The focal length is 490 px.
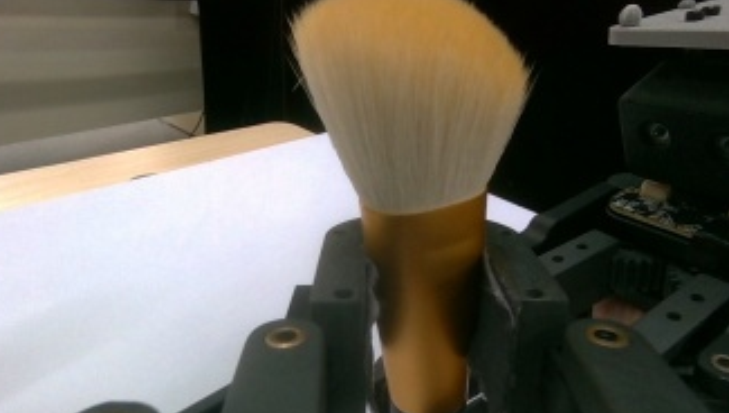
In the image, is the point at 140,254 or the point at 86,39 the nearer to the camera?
the point at 140,254

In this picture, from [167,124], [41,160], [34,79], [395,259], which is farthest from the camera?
[167,124]

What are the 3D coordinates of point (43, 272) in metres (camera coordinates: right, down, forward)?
(-0.200, 0.041, 0.303)

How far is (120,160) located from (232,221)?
0.612ft

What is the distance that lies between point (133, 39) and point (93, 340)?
150.6 cm

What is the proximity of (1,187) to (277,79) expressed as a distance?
107.4 centimetres

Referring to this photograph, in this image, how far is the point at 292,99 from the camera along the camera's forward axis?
1.463 m

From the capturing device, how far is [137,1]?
149.0cm

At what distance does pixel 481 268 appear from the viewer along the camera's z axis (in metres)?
0.082

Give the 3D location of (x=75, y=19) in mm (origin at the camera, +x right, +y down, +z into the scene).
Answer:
(-796, -514, 1370)

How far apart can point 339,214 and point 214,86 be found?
3.446ft

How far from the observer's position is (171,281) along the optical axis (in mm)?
317

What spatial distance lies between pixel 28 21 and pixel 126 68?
0.973 ft

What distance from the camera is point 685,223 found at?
139 mm

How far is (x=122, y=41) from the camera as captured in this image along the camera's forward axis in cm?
150.2

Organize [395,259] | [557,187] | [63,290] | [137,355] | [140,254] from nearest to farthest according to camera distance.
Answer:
[395,259], [137,355], [63,290], [140,254], [557,187]

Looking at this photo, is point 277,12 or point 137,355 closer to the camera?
point 137,355

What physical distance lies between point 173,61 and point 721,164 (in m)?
1.776

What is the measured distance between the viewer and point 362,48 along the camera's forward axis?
70mm

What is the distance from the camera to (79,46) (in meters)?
1.408

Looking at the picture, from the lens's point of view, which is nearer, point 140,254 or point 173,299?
point 173,299

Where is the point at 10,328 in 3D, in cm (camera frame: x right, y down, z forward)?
(-19.0, 6.6, 26.0)

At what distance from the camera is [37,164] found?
4.728 ft
